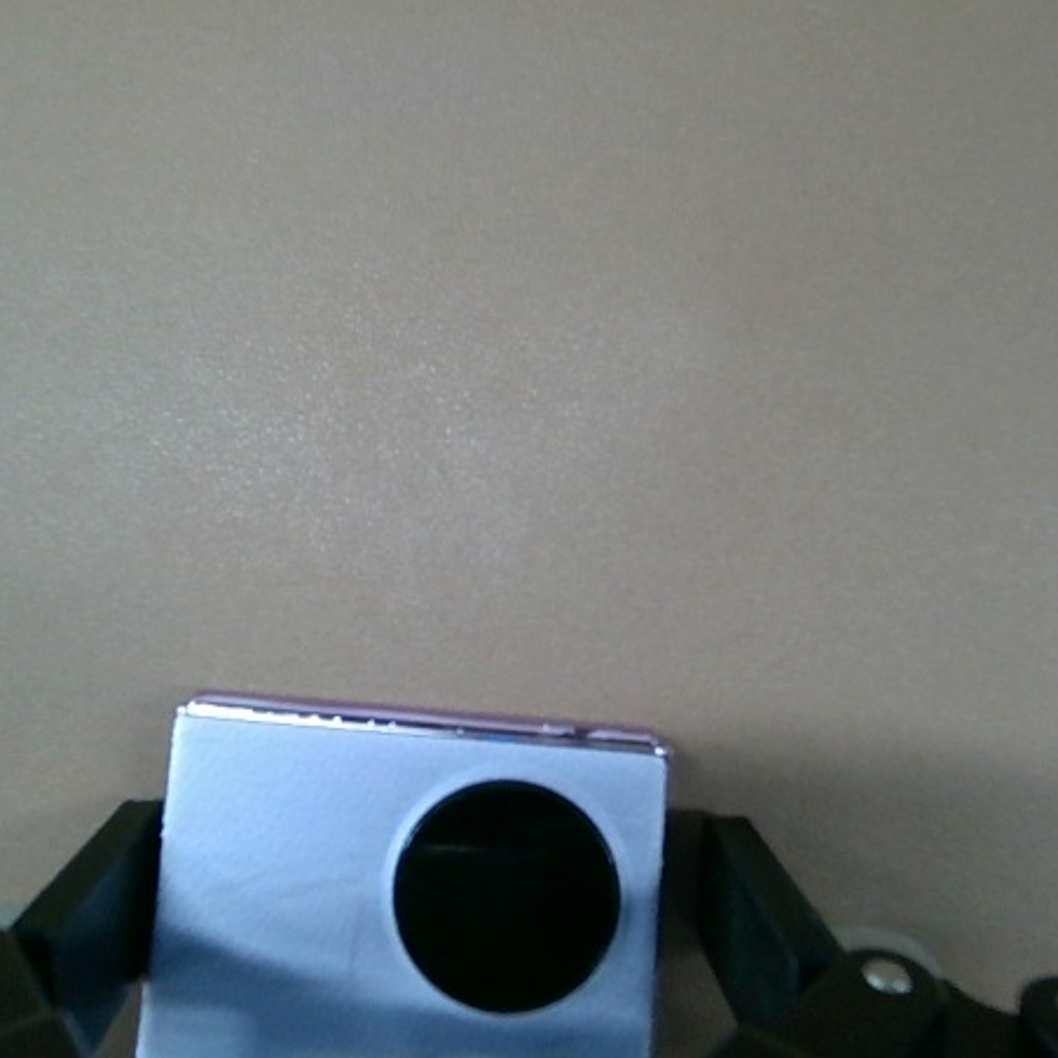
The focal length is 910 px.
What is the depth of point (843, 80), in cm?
16.2
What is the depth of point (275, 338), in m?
0.160
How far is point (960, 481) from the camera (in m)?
0.151
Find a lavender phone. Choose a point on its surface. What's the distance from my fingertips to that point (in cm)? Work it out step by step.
Where the fingertips would meet: pixel (444, 829), depth ≈ 16.4 cm
Lavender phone: pixel (417, 869), depth ≈ 12.4 cm
Ahead = object depth − fingertip depth = 12.4 − 16.4 = -4.0 cm
Right of the fingertips ≈ -0.1 cm
Down from the fingertips ≈ -0.9 cm
Straight-line distance = √(ahead² + right² + down²) = √((-4.0)² + (-0.1)² + (-0.9)²) = 4.1 cm
